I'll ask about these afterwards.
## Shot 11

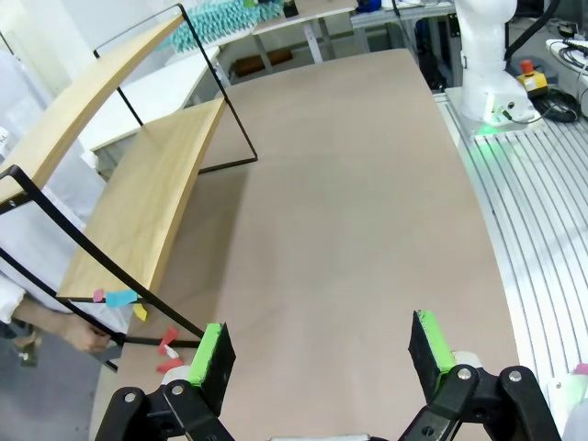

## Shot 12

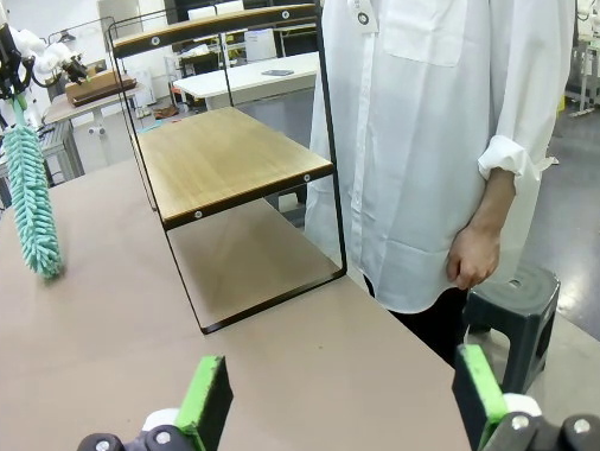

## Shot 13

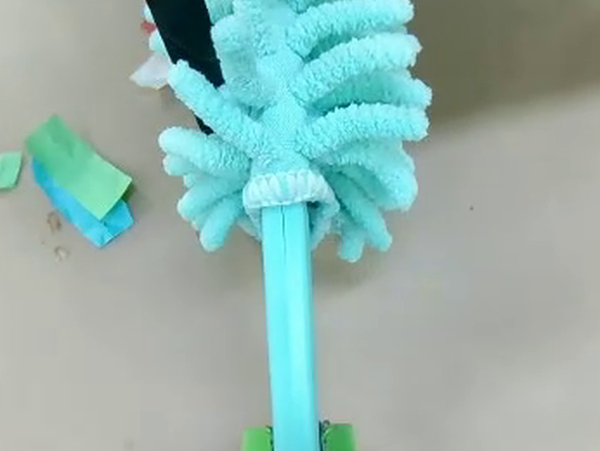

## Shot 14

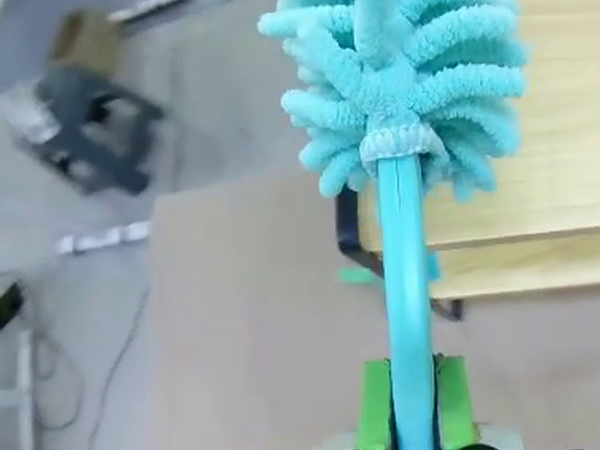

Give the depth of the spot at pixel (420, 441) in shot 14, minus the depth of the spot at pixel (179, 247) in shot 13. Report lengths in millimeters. -109 millimeters
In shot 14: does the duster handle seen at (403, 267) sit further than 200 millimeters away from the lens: nope
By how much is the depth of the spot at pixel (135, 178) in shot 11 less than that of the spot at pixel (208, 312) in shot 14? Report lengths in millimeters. 207 millimeters
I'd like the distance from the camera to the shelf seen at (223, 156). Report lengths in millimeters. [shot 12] 559 millimeters
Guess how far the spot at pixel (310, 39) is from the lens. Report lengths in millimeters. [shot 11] 1841 millimeters
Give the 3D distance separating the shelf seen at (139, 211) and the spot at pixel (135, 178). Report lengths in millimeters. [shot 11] 95 millimeters
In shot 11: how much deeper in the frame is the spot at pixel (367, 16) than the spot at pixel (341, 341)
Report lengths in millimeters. 1166 millimeters
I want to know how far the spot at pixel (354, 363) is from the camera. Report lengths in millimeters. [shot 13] 207 millimeters
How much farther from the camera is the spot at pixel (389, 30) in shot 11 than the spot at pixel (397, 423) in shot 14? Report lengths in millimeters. 2064 millimeters
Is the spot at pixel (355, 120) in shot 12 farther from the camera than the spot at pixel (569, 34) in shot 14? yep
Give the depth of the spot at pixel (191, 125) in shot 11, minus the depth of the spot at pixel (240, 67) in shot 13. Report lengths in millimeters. 413 millimeters
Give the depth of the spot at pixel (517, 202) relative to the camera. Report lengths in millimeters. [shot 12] 637 millimeters
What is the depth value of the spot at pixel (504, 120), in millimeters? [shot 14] 122 millimeters
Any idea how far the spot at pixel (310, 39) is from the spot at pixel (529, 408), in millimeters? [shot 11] 2142 millimeters
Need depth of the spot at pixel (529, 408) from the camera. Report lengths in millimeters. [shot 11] 65 millimeters
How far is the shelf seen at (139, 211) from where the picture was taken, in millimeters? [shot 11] 435 millimeters
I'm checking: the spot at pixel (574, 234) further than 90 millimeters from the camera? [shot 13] yep
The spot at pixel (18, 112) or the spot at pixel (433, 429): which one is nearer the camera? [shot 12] the spot at pixel (433, 429)
